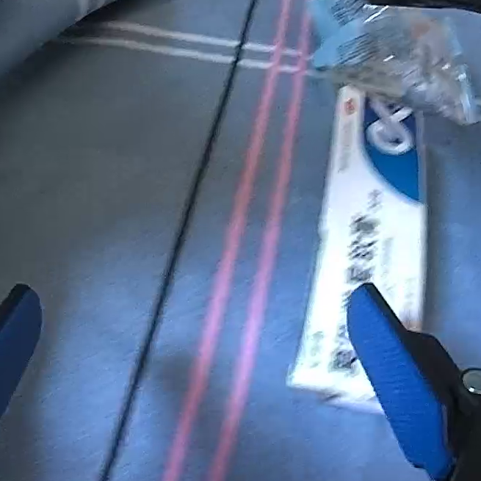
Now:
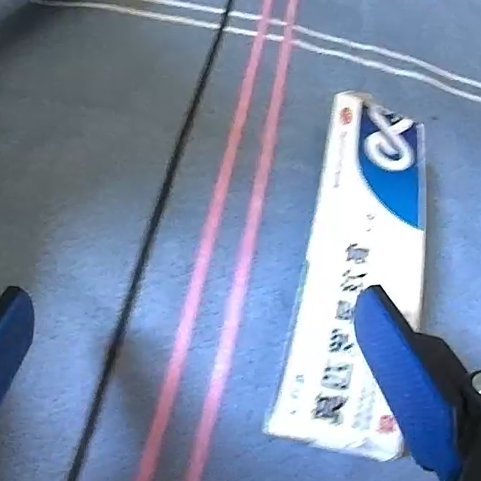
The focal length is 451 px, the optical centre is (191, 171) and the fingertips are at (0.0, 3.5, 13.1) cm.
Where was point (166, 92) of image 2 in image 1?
[184, 128]
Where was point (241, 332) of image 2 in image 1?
[259, 359]
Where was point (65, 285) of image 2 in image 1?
[92, 318]
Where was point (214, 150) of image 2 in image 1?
[231, 186]
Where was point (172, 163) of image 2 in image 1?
[191, 199]
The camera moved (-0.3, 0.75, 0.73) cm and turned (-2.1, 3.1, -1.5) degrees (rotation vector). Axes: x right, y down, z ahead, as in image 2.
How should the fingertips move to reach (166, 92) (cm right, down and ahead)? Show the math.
Match in image 1: (184, 128)
Lens distortion: small
Corrected for the turn = (184, 128) rotated by (2.1, -3.1, 1.5) degrees = (161, 111)
Parallax in y = 111 − 92 = 19 px
Pixels from centre = 111 − 171 = -60 px
Depth = (focal length × move down − pixels from centre × move ahead) ÷ parallax = (451 × 0.75 − (-60) × 0.73) ÷ 19 = (338.25 − (-43.8)) ÷ 19 = 382.05 ÷ 19 = 20.1 cm
Right of the camera = (x − centre x) × depth ÷ focal length = (166 − 191) × 20.1 ÷ 451 = -1.1 cm
Down from the camera = (y − centre y) × depth ÷ focal length = (92 − 171) × 20.1 ÷ 451 = -3.5 cm
From the fingertips = (right, down, depth) − fingertips = (-1.1, -3.5, 20.1) − (0.0, 3.5, 13.1) = (-1.1, -7.0, 7.0) cm
Between the fingers? no
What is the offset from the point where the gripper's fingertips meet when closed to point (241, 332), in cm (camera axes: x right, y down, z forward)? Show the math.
Match in image 1: (259, 359)
Lens distortion: too large to triangulate
Depth ≈ 14.1 cm
Right of the camera ≈ 1.7 cm
Down from the camera ≈ 5.3 cm
From the fingertips = (right, down, depth) − fingertips = (1.7, 5.3, 14.1) − (0.0, 3.5, 13.1) = (1.7, 1.8, 1.0) cm
Between the fingers? no
